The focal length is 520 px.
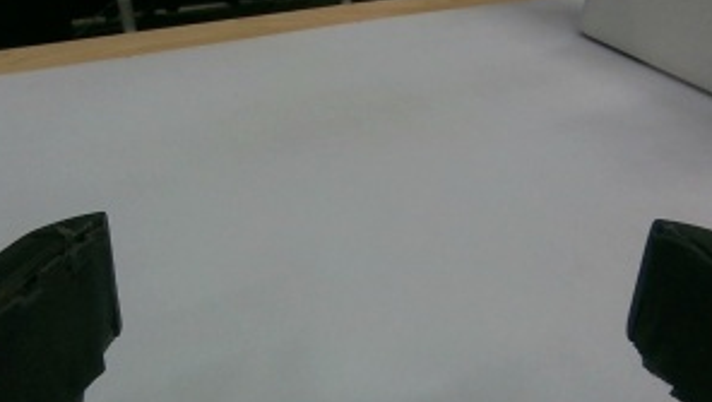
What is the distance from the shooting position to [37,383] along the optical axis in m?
0.065

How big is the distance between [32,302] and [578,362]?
194 millimetres

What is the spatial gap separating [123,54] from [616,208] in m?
0.379

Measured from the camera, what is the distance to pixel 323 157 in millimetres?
296

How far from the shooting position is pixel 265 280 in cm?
22.0

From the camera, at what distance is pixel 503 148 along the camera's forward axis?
0.320 meters

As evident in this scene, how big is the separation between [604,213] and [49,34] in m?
1.703

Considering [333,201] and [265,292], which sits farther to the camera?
[333,201]

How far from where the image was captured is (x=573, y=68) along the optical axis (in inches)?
16.64

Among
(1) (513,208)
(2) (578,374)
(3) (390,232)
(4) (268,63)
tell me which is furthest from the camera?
(4) (268,63)

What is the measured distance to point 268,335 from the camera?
19.8 cm

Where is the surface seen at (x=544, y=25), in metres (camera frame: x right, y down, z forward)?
(0.173, -0.161, 0.496)

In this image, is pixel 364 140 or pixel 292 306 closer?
pixel 292 306

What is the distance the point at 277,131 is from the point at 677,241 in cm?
25.8

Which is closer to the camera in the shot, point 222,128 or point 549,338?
point 549,338

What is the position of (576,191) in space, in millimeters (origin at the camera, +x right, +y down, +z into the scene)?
(120, -5, 293)

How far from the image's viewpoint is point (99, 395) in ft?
0.563

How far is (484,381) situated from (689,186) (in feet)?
0.645

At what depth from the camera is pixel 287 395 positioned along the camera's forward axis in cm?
17.9

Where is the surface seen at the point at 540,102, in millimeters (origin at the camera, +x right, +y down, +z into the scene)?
(128, -68, 374)

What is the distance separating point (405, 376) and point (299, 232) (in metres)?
0.086

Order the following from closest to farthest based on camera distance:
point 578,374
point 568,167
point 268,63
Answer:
point 578,374, point 568,167, point 268,63

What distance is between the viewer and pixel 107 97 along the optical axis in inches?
12.94
